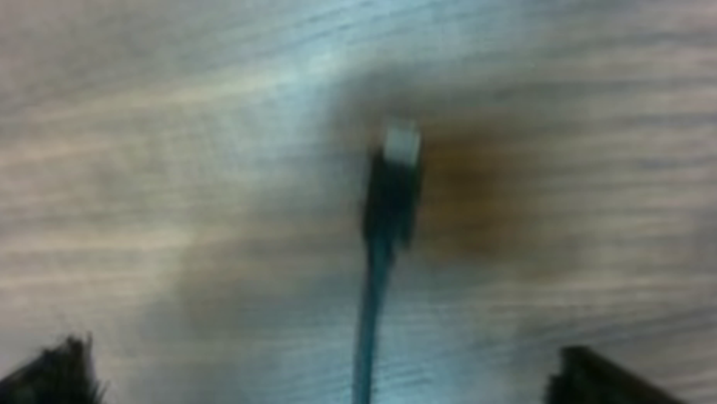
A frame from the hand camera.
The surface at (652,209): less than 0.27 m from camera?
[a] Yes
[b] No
[a] Yes
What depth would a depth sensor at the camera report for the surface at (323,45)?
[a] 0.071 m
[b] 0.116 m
[b] 0.116 m
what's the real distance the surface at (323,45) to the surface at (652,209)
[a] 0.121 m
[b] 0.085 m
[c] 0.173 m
[b] 0.085 m
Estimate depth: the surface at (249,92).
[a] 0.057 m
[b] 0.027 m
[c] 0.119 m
[c] 0.119 m
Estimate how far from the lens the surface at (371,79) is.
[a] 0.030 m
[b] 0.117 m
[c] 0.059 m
[b] 0.117 m
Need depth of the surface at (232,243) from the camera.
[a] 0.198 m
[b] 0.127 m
[b] 0.127 m
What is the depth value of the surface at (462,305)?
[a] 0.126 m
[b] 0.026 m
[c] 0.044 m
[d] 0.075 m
[a] 0.126 m
